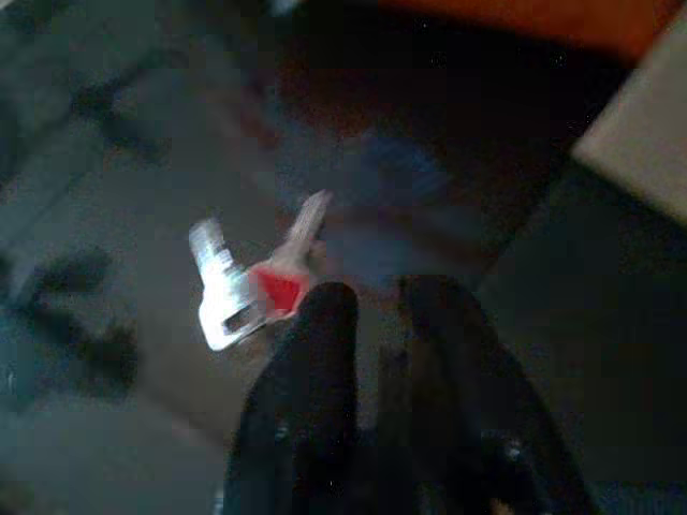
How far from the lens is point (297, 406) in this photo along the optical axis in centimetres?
6.1

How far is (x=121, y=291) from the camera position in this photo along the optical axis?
15.5 cm

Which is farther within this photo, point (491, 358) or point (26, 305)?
point (26, 305)

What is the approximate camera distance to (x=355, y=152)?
0.557 feet

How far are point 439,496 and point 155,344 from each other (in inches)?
4.52

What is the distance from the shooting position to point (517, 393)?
0.06 meters

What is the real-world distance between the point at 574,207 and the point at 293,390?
12.9 centimetres

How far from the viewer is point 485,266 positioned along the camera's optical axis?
14.5 cm

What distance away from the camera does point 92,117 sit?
7.52 inches

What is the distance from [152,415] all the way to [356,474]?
101mm

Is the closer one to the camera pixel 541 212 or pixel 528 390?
pixel 528 390

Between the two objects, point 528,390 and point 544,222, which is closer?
point 528,390

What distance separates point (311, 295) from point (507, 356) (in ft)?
0.13

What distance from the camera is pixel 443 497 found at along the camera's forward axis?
6.0 centimetres

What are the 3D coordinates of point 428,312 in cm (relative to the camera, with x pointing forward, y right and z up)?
(8.0, 1.6, -1.1)

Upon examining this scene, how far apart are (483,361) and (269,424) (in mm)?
33

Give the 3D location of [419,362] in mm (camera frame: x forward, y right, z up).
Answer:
(73, 13, -19)

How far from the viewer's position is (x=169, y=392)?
0.14 meters

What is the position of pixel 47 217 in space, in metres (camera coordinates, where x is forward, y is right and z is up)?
(0.172, -0.118, 0.014)

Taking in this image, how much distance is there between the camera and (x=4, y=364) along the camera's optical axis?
0.494 feet
